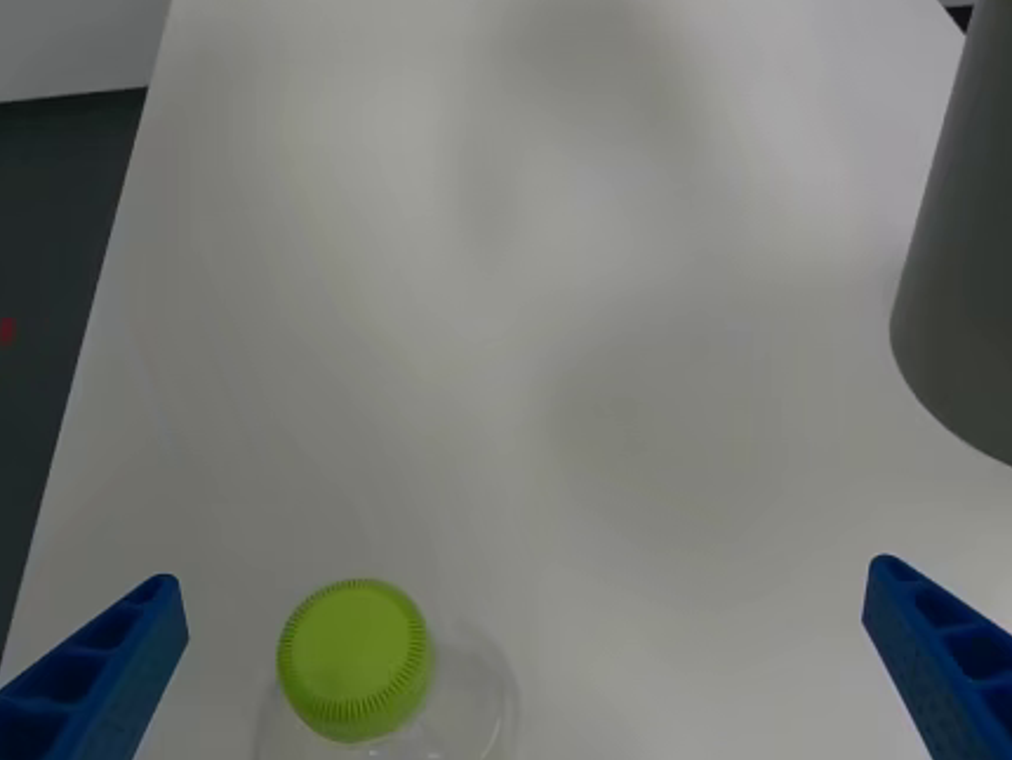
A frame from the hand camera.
Prompt: width of the lime-green cap at (351, 660) less than 13 mm?
Response: no

Prompt: State which way the lime-green cap at (351, 660) must move sideways for it to be horizontally centred in the photo.
Response: right

